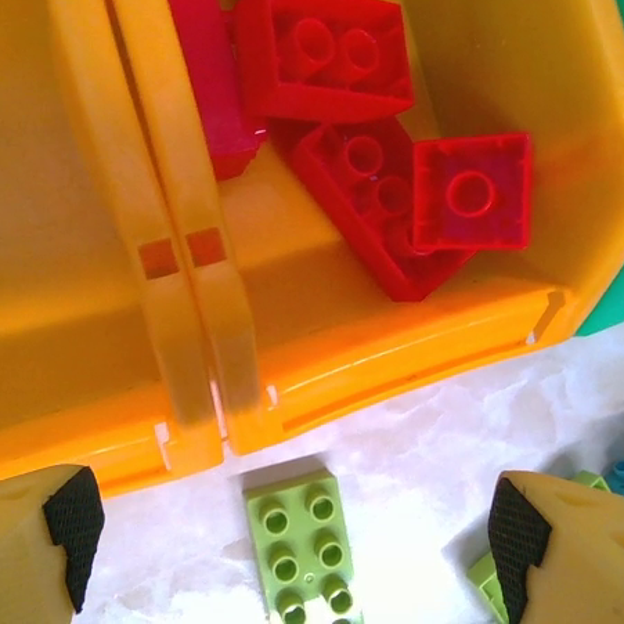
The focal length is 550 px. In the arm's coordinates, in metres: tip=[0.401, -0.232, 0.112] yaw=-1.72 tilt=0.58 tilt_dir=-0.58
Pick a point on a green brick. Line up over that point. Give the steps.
Green brick: pixel (292, 507)
Spot straight below the gripper: (241, 439)
Error right in the picture ≈ 0.024 m
Error up in the picture ≈ -0.030 m
Picture right, in the arm's axes = (cos(yaw), sin(yaw)) = (cos(-1.72), sin(-1.72)) = (-0.149, -0.989)
Picture up, in the arm's axes = (-sin(yaw), cos(yaw)) = (0.989, -0.149)
Move = error right × picture right + error up × picture up = 0.024 × (-0.149, -0.989) + (-0.030) × (0.989, -0.149) = (-0.033, -0.019) m
Goal = tip + move = (0.401, -0.232) + (-0.033, -0.019) = (0.368, -0.251) m
Distance to move = √((-0.033)² + (-0.019)²) = 0.038 m
Lined up to begin with (within 0.02 m)? 0.038 ≥ 0.02, so no
